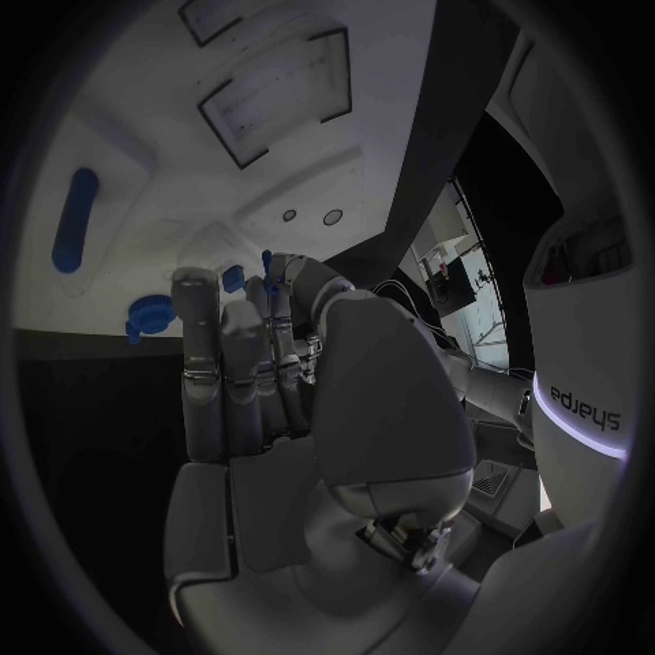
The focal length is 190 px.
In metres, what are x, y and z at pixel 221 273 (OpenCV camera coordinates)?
(-0.109, -0.047, 0.178)

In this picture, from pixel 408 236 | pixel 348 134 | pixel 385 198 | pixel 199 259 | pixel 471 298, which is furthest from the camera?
pixel 471 298

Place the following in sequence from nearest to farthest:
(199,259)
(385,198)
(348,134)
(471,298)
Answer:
(348,134) < (199,259) < (385,198) < (471,298)

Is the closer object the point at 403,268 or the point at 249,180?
the point at 249,180

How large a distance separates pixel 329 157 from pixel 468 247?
11.526ft

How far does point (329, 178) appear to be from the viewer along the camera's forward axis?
0.131 m

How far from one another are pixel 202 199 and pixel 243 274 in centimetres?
9.2

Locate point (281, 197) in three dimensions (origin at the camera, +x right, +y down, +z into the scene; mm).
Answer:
(-33, -83, 130)

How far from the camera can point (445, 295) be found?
1.490 m

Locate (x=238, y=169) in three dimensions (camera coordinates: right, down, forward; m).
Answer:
(-0.056, -0.083, 0.096)

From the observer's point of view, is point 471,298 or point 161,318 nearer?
point 161,318

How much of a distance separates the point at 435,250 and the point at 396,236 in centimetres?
144.3

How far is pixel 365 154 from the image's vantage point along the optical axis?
0.124 metres

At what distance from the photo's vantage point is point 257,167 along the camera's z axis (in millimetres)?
101

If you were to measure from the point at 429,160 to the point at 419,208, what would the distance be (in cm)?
10.1

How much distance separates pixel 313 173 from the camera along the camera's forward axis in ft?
0.399

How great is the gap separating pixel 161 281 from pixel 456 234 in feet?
6.481

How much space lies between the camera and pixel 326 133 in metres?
0.096

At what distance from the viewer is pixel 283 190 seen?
12.5 cm

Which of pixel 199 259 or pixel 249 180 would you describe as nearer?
pixel 249 180

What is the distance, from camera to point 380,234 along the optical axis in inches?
10.88

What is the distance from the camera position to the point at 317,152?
107 millimetres

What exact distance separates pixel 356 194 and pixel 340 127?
0.071m
